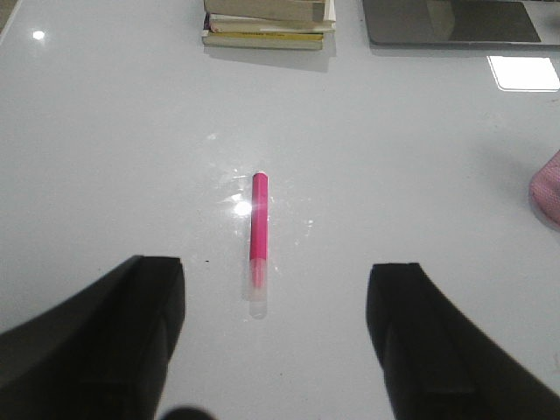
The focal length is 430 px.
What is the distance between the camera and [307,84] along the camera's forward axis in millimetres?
519

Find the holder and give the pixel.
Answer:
[549,187]

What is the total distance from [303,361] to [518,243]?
0.234 metres

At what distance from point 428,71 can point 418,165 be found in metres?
0.148

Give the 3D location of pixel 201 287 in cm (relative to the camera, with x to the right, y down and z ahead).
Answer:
(-7.0, 8.6, 38.1)

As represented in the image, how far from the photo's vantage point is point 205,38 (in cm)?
54.2

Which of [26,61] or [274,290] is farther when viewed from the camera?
[26,61]

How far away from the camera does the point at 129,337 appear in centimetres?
8.4

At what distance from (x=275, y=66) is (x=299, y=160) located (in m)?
0.146

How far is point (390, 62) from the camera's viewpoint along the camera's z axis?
542 mm

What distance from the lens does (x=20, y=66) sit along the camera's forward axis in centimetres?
52.3

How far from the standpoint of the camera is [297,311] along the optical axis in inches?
14.64

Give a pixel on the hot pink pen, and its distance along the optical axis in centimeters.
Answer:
(260, 229), 40.2 centimeters

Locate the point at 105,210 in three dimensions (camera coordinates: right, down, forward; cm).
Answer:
(-17.1, 1.9, 42.1)

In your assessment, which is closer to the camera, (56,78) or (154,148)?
(154,148)

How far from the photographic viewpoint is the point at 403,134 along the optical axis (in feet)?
1.576

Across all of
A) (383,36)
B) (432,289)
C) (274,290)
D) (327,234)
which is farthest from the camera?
(383,36)

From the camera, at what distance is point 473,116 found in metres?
0.496

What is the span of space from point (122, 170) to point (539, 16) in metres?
0.572
